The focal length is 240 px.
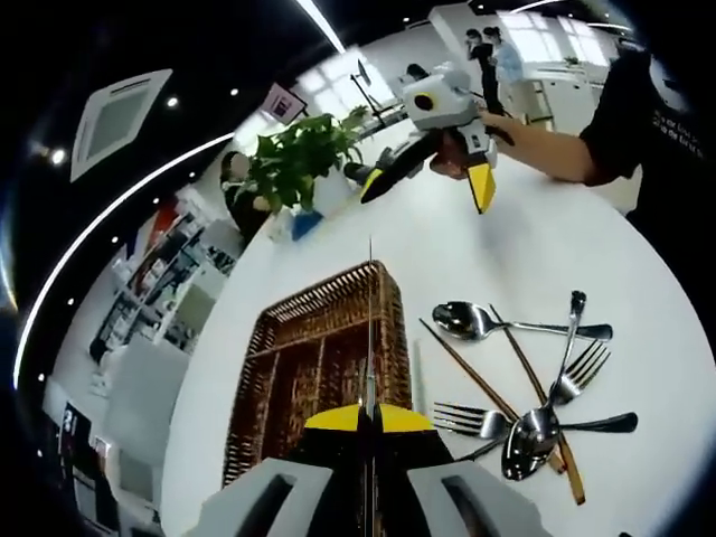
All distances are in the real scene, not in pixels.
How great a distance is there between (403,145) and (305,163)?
13.60 inches

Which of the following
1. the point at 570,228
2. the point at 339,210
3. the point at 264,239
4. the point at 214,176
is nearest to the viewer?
the point at 570,228

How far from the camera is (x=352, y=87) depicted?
10.211ft

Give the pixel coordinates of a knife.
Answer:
(369, 324)

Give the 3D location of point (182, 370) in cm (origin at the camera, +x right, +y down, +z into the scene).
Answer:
(-173.2, 73.8, 157.0)

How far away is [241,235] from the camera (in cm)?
155.2

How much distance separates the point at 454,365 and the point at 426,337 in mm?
50

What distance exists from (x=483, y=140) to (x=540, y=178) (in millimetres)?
242

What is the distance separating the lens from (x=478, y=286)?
0.851 feet

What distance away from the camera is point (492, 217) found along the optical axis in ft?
1.044

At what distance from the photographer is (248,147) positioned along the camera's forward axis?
3.745 m

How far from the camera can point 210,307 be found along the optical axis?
229.9 cm

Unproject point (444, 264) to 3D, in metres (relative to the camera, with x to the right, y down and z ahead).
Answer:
(0.101, -0.036, 0.312)

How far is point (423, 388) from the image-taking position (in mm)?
218

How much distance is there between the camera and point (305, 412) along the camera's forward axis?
10.27 inches

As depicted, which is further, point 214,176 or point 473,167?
point 214,176

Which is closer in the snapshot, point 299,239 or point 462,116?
point 462,116

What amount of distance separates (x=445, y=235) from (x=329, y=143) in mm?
388
